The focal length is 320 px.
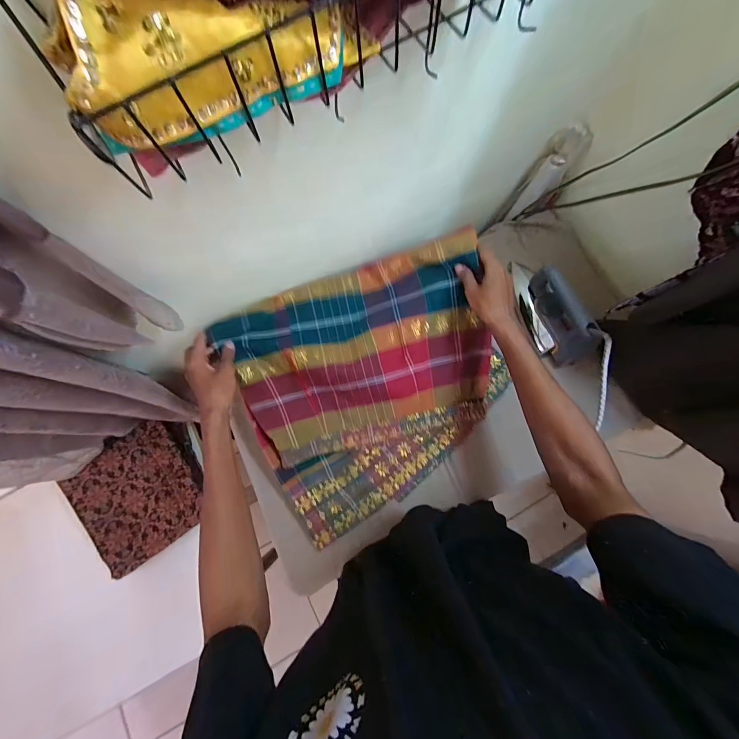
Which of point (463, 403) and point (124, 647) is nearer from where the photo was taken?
point (463, 403)

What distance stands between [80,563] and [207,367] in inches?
35.05

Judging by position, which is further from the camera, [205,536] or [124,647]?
[124,647]

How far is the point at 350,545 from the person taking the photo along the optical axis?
558 millimetres

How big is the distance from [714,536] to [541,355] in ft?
1.798

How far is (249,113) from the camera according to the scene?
7.54 inches

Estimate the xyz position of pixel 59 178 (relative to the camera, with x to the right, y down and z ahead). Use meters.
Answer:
(-0.260, -0.161, 0.267)

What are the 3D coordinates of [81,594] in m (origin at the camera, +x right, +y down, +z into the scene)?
(-0.793, 0.619, 0.875)

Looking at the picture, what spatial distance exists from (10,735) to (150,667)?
10.88 inches

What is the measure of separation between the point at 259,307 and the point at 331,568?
0.463 meters

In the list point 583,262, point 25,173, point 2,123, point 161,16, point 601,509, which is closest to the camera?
point 161,16

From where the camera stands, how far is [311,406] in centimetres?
55.6

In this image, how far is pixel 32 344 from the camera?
1.062 feet

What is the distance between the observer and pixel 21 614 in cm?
79.5

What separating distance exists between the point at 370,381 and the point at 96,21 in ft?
1.475

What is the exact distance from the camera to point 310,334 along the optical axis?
55.1 cm

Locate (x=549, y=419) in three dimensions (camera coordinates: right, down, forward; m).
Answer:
(0.228, 0.064, 0.403)

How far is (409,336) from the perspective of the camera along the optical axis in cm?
53.9

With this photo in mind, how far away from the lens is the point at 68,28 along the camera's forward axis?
149 millimetres

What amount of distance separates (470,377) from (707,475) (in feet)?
1.696

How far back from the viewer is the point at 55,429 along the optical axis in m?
0.507

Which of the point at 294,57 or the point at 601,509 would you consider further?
the point at 601,509

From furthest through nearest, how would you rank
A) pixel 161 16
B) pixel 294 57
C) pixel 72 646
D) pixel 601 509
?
pixel 72 646
pixel 601 509
pixel 294 57
pixel 161 16
